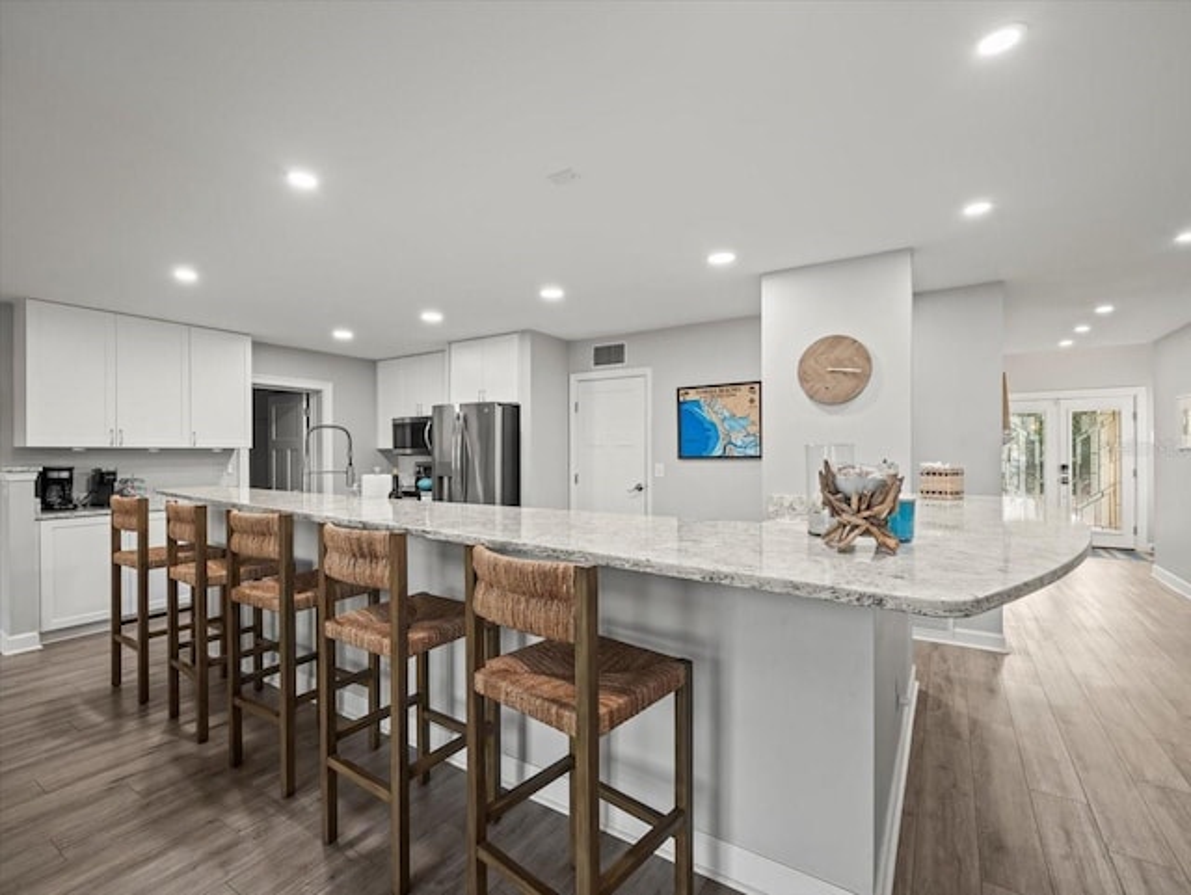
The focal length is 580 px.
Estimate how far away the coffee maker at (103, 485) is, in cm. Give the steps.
Edge pixels: (101, 468), (101, 508)
Physical span ≈ 31.6 cm
Span in the image = 508 - 468 = 40 px
Distance = focal length * physical span / span in the image = 580 * 31.6 / 40 = 458.2 cm
